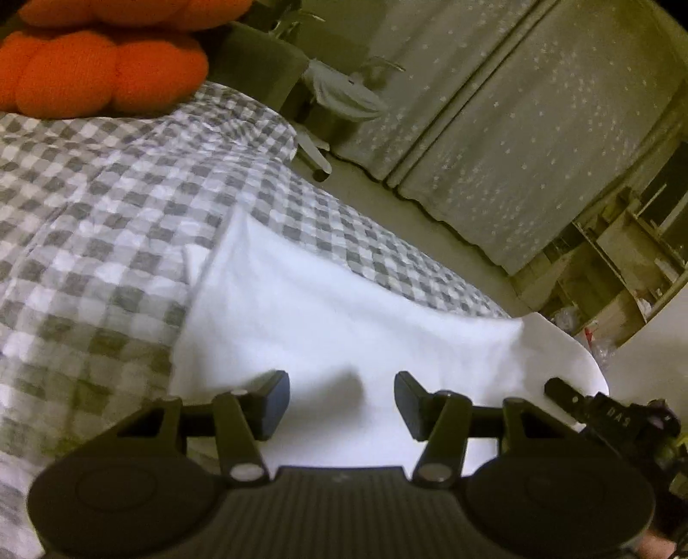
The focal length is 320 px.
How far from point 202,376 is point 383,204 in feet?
5.353

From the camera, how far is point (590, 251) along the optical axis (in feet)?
5.689

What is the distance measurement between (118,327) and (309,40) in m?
1.457

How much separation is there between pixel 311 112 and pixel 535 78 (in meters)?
1.284

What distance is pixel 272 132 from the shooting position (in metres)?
0.487

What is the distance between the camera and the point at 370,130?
158.5 cm

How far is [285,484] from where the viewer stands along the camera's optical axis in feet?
0.191

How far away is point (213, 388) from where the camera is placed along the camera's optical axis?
13.4 centimetres

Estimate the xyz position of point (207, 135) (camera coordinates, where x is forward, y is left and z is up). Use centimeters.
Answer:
(33.4, 16.4, 20.9)

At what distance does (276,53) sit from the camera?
1.389 feet

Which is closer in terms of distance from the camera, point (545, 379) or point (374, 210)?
point (545, 379)

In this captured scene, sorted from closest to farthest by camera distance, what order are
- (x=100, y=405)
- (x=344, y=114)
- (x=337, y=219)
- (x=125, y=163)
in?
(x=100, y=405) → (x=125, y=163) → (x=337, y=219) → (x=344, y=114)

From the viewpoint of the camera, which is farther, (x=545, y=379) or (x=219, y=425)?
(x=545, y=379)

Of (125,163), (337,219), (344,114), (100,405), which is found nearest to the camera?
(100,405)

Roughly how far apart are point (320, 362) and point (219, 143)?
307mm

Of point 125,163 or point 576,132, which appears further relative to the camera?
point 576,132

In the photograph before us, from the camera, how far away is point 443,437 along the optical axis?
0.240 ft

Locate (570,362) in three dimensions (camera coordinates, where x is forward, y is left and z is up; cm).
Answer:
(22.6, -20.2, -5.0)

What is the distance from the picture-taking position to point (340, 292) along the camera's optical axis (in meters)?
0.233

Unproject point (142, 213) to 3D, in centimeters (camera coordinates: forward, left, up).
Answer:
(18.9, 13.8, 6.4)

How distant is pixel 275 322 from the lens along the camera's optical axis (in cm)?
18.5

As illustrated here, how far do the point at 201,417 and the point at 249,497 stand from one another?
0.128 feet

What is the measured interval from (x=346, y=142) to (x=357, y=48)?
1.826ft
